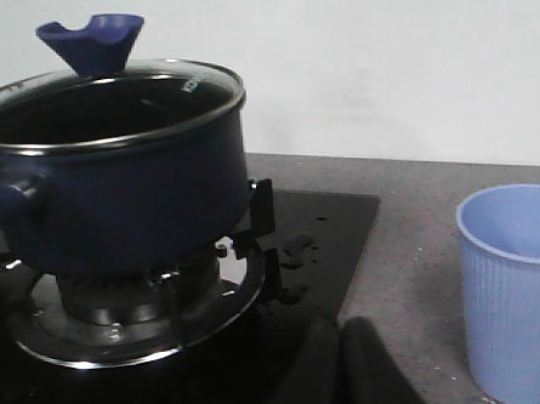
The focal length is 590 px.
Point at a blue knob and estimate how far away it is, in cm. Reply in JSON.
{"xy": [91, 43], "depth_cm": 34.2}
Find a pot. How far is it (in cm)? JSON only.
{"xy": [125, 204], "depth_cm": 32.5}
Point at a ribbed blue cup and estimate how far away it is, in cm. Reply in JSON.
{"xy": [536, 290], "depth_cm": 27.6}
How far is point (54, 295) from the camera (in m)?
0.402
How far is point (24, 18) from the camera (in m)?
0.630
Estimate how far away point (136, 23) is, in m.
0.350
